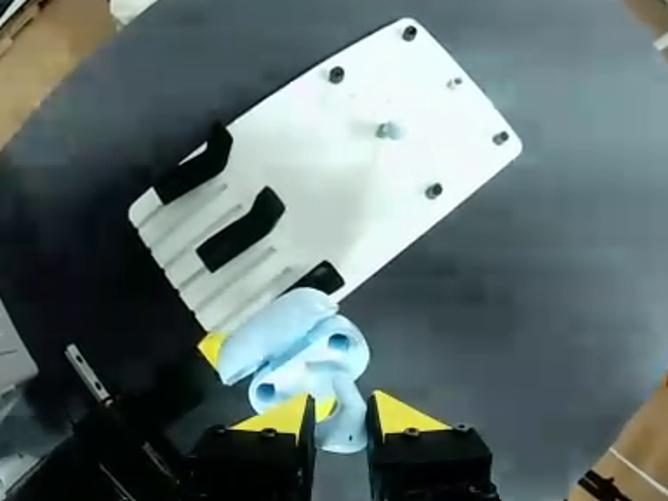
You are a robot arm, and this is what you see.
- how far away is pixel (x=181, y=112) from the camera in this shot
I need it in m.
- About 0.277 m from the camera.
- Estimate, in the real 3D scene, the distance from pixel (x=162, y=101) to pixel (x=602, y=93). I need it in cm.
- Looks like 44.8 cm.
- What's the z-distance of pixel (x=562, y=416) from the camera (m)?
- It's 0.277 m away.
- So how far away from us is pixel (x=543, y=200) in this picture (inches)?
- Pixel (x=543, y=200) sits about 11.3 in away.
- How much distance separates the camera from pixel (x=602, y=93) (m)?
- It's about 0.302 m away.
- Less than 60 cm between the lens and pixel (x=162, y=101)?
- Yes.
